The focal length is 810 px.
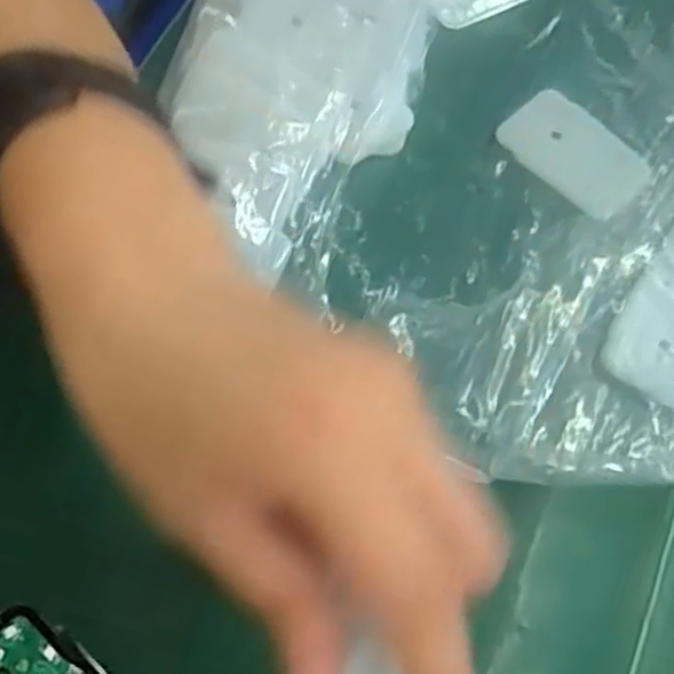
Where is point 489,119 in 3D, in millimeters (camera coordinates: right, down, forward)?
(72, -103, 388)

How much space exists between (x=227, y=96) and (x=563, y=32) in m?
0.182

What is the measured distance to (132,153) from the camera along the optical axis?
0.725 ft

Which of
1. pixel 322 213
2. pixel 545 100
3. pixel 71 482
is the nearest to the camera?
pixel 71 482

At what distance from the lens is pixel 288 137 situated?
34.4cm

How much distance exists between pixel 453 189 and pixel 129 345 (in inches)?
9.04

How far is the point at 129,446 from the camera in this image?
193mm

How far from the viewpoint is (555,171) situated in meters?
0.380

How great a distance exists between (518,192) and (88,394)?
244 mm

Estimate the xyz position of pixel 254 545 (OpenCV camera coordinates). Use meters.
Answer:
(-0.019, 0.048, 0.185)

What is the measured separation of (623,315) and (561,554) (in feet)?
0.322

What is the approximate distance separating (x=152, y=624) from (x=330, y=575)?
0.511 feet

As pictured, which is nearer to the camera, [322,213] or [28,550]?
[28,550]

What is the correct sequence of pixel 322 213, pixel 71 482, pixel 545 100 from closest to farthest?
pixel 71 482 → pixel 322 213 → pixel 545 100

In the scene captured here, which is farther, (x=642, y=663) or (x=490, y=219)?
(x=490, y=219)

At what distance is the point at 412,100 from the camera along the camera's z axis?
1.257ft

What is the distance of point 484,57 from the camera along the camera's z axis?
1.341 feet

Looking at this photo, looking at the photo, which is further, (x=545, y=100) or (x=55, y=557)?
(x=545, y=100)

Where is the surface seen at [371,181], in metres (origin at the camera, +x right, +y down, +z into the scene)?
(0.016, -0.071, 0.378)

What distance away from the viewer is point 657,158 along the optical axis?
380 mm

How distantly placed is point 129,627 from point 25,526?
54 mm

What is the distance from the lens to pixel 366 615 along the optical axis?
175mm

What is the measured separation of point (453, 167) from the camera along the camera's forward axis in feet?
1.257
